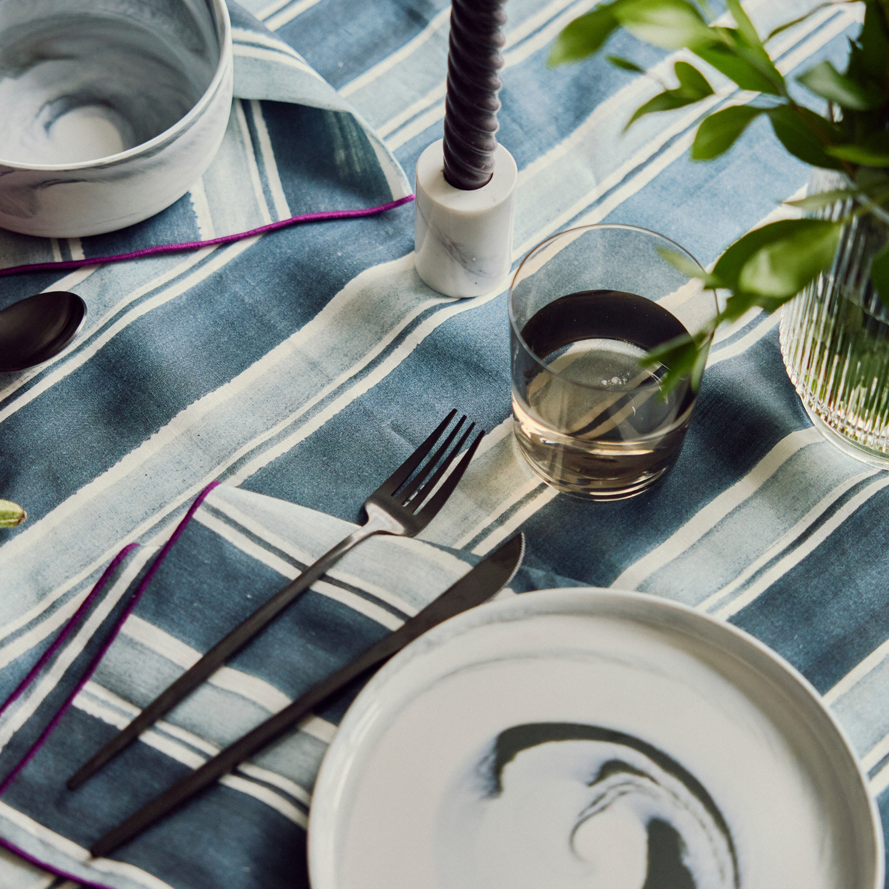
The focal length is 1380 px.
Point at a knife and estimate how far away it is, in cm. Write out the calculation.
Position in the image: (303, 704)
Opposite edges: (93, 853), (523, 547)
Size in the image = √((523 - 93)² + (853 - 547)²) = 528 px
Physical size ≈ 19.4 cm
Distance = focal length · physical size / size in the image = 1380 · 19.4 / 528 = 50.7 cm
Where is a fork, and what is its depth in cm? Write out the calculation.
Position in the image: (384, 519)
Opposite edges: (67, 786), (483, 434)
Size in the image = √((483 - 67)² + (786 - 434)²) = 545 px
Physical size ≈ 21.7 cm
Distance = focal length · physical size / size in the image = 1380 · 21.7 / 545 = 54.9 cm
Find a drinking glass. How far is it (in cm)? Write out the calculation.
Position in the image: (601, 358)
Opposite edges: (593, 499), (607, 225)
Size in the image = √((607 - 593)² + (499 - 225)²) = 274 px
Physical size ≈ 11.0 cm
Distance = focal length · physical size / size in the image = 1380 · 11.0 / 274 = 55.4 cm
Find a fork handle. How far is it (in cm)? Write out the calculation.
Position in the image: (225, 651)
Opposite edges: (67, 787), (377, 520)
Size in the image = √((377 - 67)² + (787 - 520)²) = 409 px
Physical size ≈ 15.2 cm
Distance = focal length · physical size / size in the image = 1380 · 15.2 / 409 = 51.3 cm
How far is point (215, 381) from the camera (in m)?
0.593
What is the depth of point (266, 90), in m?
0.645
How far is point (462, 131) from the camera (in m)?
0.547
